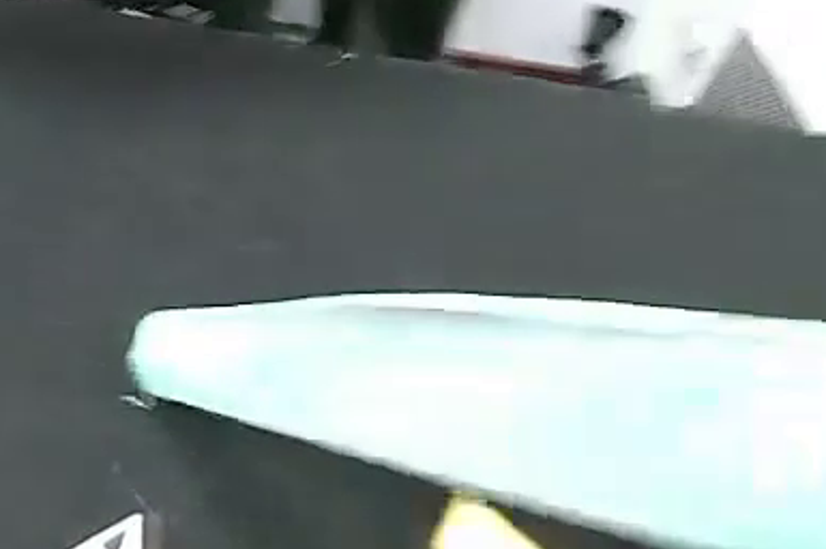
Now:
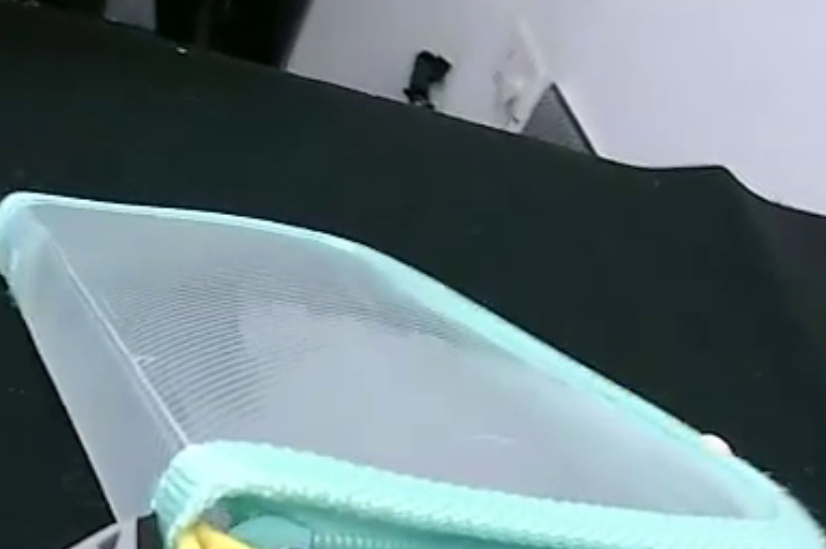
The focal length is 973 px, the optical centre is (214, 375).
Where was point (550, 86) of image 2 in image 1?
[739, 36]
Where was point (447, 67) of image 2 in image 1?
[626, 22]
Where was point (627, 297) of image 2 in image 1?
[807, 281]
